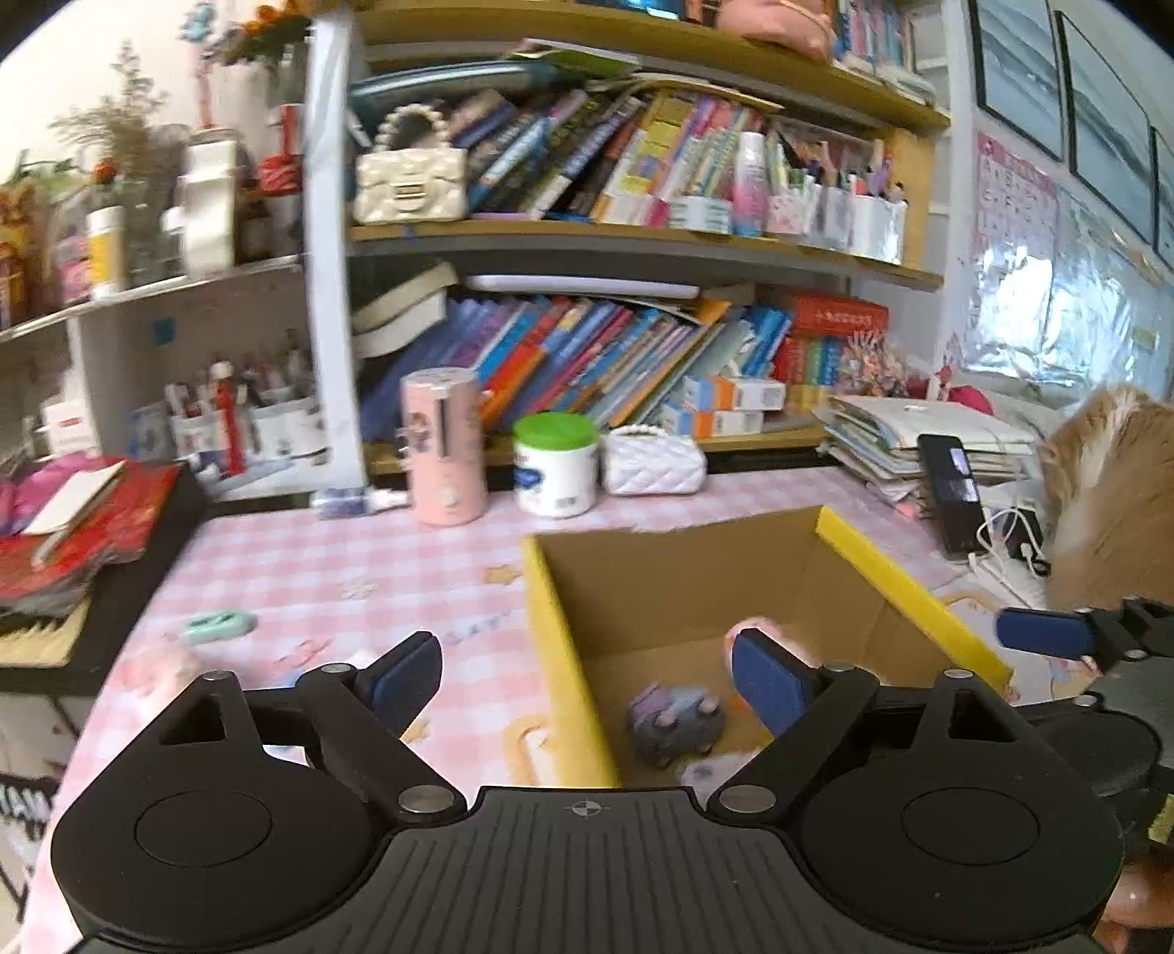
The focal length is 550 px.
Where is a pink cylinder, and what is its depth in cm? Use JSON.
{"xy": [442, 398], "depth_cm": 53.7}
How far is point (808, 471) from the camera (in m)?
0.796
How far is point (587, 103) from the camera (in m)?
0.564
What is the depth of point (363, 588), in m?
0.492
